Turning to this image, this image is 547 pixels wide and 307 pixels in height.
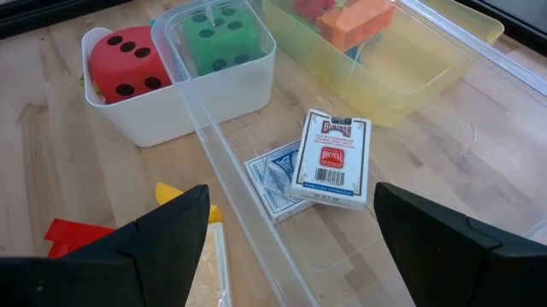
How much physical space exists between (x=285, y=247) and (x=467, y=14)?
39.7cm

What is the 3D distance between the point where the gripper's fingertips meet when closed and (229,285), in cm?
15.8

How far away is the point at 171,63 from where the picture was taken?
0.27 m

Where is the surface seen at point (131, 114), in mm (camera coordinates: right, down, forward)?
(-139, -38, 271)

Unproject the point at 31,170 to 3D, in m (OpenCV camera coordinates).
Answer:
(-0.274, 0.019, 0.312)

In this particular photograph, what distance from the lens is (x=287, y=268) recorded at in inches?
9.68

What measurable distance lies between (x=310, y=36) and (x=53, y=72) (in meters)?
0.37

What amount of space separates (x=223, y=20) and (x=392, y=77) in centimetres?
23.0

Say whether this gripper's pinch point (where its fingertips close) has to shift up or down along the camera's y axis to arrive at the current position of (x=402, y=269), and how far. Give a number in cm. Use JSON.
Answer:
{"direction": "down", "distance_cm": 2.0}

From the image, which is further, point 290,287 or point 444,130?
point 444,130

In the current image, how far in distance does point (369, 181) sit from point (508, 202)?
0.13 meters

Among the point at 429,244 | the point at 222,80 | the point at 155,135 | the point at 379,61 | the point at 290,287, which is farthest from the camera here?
the point at 379,61

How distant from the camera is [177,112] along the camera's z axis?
29.3 centimetres

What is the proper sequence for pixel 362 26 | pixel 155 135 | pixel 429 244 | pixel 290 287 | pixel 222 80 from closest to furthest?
pixel 429 244 < pixel 290 287 < pixel 222 80 < pixel 155 135 < pixel 362 26

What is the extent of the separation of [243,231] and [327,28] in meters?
0.27

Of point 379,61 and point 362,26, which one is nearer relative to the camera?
point 362,26

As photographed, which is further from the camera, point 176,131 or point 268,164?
point 176,131

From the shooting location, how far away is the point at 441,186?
0.931 ft

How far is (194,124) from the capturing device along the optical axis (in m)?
0.30

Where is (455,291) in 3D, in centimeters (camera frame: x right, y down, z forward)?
(4.5, 3.4, 6.8)

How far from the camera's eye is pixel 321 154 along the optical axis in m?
0.26

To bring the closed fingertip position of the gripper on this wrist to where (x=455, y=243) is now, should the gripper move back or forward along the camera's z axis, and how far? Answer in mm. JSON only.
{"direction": "back", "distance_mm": 42}

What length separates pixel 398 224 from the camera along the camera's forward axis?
0.298 feet

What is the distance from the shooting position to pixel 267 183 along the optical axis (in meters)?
0.27

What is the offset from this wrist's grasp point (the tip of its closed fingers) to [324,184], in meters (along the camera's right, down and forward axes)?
(0.035, 0.009, 0.136)

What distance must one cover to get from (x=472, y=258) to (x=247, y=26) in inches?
12.01

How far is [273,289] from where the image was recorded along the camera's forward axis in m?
0.24
